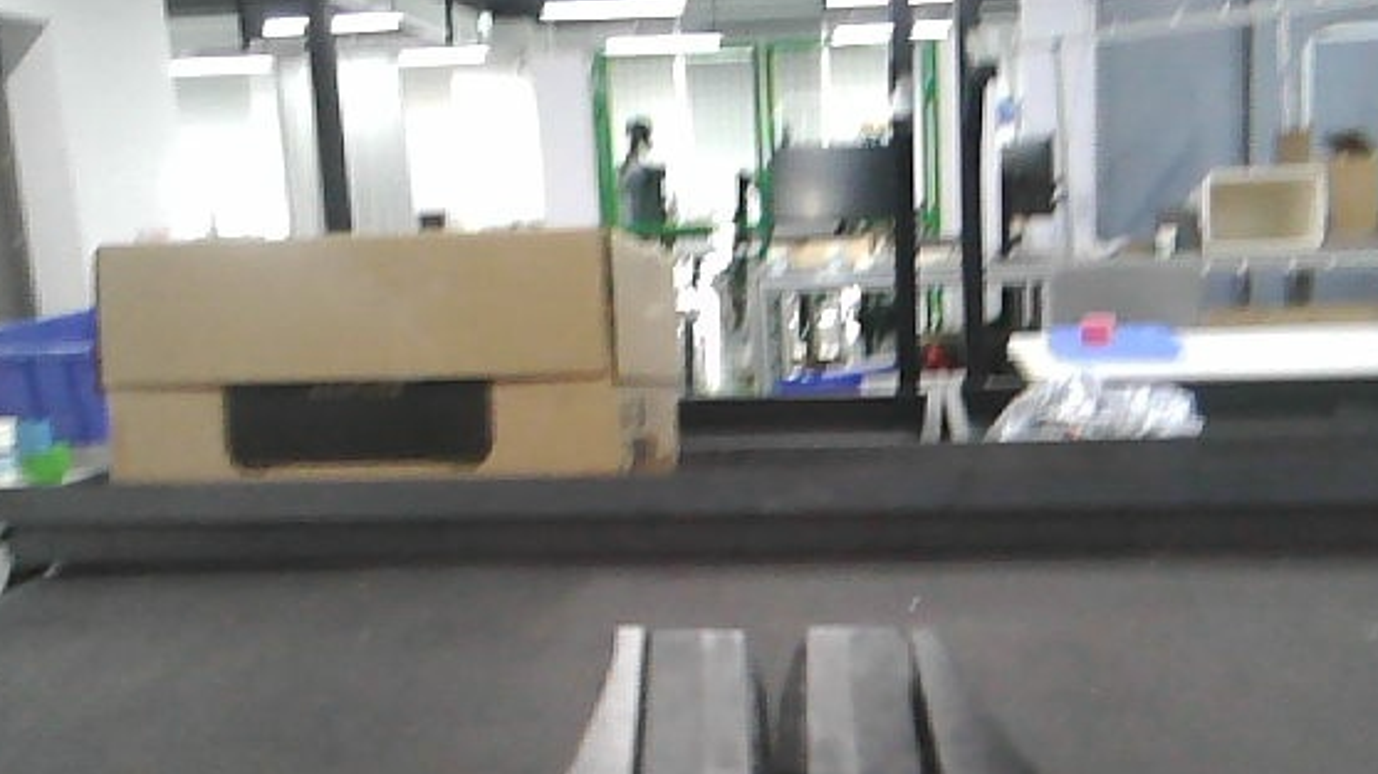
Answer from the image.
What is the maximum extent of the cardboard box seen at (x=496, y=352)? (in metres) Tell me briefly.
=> Roughly 0.5 m.
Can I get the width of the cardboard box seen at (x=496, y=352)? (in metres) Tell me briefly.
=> About 0.2 m across.
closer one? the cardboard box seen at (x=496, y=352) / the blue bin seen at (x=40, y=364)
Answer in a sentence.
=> The cardboard box sits closer.
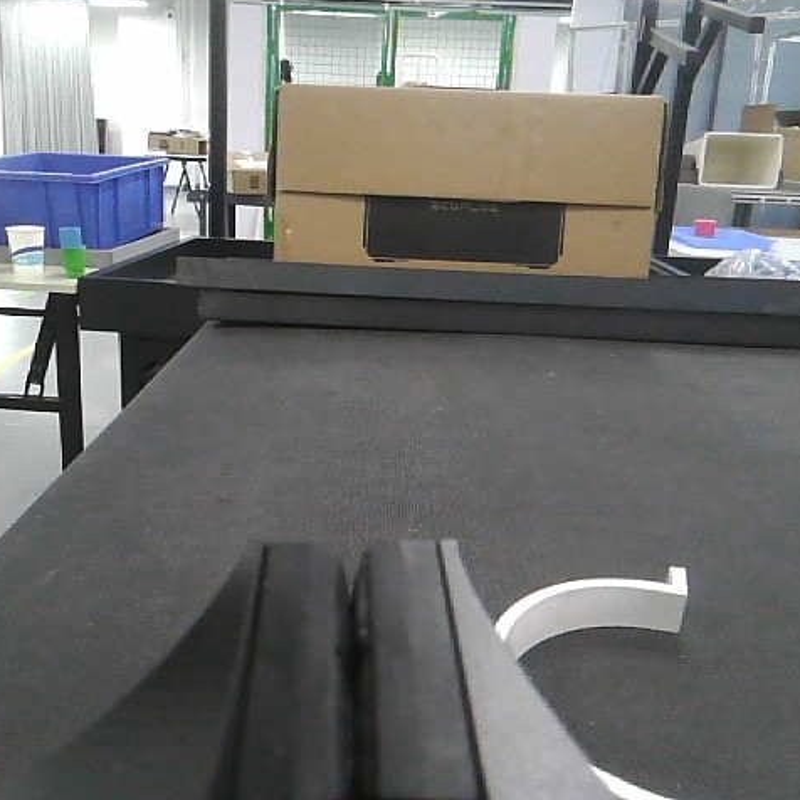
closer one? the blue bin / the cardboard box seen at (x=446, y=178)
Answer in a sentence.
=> The cardboard box sits closer.
